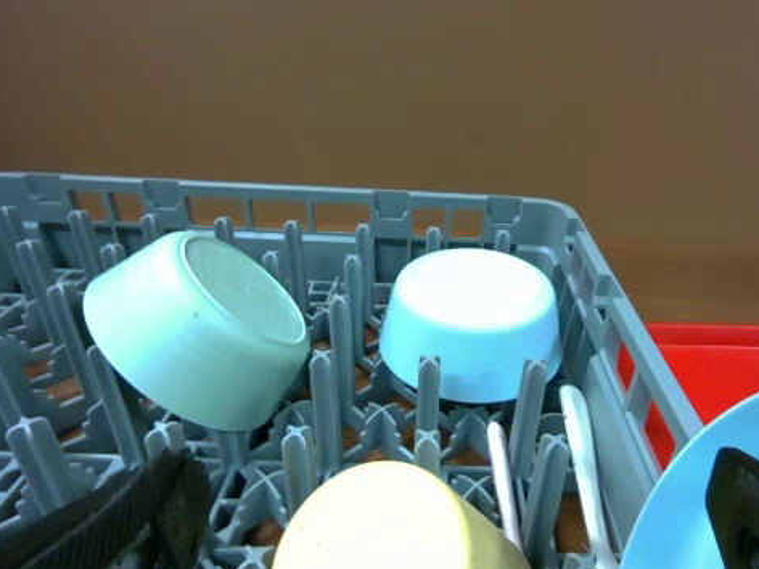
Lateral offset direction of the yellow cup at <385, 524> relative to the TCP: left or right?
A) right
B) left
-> B) left
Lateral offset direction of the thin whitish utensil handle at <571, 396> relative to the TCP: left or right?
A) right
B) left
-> A) right
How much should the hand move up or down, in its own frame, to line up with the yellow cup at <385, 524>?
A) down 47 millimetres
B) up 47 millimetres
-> A) down 47 millimetres
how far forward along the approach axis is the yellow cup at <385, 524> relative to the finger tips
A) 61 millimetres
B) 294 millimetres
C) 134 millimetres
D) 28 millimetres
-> D) 28 millimetres
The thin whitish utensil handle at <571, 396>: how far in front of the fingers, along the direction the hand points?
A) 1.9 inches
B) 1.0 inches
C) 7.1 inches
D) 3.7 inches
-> C) 7.1 inches
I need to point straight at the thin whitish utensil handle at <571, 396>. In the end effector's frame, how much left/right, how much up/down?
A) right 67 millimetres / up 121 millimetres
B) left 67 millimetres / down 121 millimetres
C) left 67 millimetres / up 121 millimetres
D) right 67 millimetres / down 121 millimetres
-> D) right 67 millimetres / down 121 millimetres
